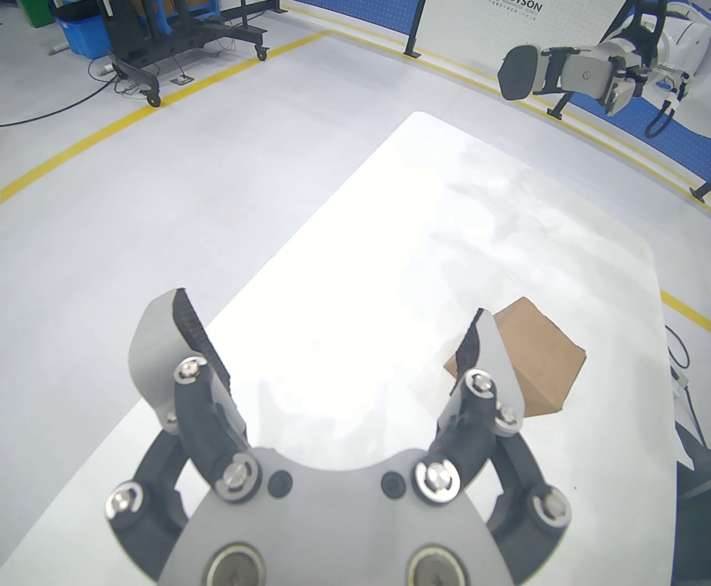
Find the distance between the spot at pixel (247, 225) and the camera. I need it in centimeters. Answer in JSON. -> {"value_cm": 114.8}
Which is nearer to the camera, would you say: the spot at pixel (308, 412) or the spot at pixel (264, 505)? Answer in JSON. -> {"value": "spot at pixel (264, 505)"}
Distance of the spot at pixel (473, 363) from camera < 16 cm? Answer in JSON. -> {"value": true}
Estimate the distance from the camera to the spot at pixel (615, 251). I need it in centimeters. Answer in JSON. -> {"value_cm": 48.3}
